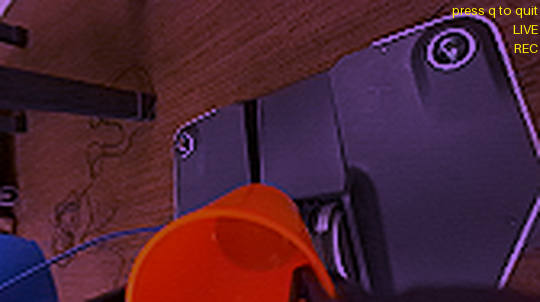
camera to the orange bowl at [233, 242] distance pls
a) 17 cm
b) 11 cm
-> a
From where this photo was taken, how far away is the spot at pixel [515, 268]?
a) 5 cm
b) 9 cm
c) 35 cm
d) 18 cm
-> c
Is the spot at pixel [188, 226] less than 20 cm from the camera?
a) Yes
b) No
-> a
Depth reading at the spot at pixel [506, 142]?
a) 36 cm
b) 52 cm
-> a
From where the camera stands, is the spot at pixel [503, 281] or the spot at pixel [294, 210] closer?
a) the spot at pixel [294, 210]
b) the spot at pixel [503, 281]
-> a
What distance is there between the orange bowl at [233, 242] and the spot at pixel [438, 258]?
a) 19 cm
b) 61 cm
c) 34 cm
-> c
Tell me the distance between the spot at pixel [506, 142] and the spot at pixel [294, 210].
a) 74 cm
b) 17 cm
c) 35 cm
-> c
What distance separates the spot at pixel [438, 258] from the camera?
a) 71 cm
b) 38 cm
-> b
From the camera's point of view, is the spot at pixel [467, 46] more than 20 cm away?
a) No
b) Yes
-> b
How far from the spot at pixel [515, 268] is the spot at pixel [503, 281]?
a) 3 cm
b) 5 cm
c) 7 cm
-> a
